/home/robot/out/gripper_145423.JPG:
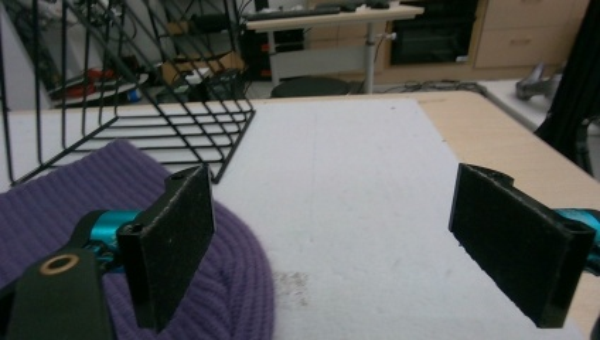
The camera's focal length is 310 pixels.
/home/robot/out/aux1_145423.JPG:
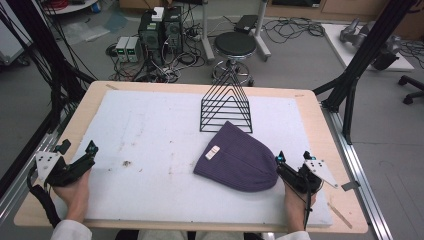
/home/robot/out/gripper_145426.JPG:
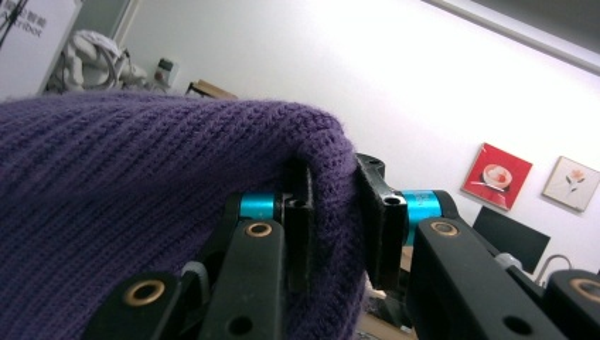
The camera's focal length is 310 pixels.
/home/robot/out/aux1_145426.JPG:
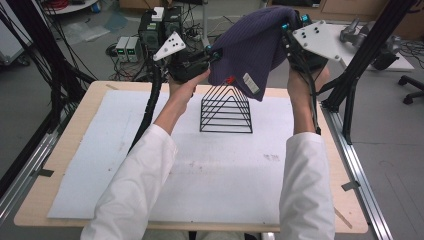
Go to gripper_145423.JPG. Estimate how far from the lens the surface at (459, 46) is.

2422 mm

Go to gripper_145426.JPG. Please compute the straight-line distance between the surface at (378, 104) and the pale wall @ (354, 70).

424 mm

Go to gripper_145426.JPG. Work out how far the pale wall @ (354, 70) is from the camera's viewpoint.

3125 mm

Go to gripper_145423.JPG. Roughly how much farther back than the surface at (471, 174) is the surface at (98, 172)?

155 mm

